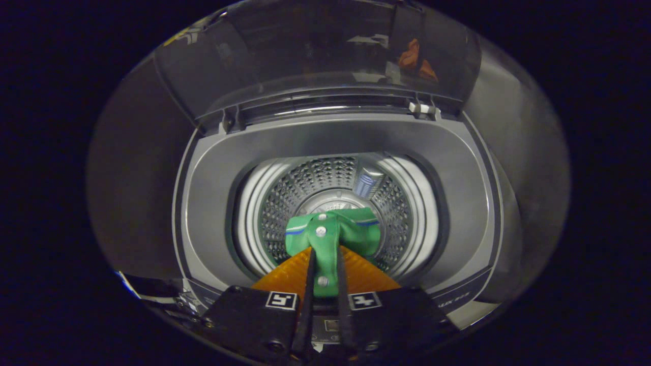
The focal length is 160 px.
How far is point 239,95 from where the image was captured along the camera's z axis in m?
0.16

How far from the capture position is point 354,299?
56mm

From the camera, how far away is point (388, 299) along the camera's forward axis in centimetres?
5.2

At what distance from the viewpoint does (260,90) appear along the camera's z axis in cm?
15.6

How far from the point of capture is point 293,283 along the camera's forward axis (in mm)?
77

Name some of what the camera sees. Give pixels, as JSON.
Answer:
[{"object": "grey top deck", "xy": [351, 138]}, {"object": "tinted lid", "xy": [315, 55]}, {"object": "green garment", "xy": [333, 236]}, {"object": "perforated steel drum", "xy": [305, 188]}, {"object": "washing machine", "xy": [214, 203]}]

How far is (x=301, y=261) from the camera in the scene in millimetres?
106
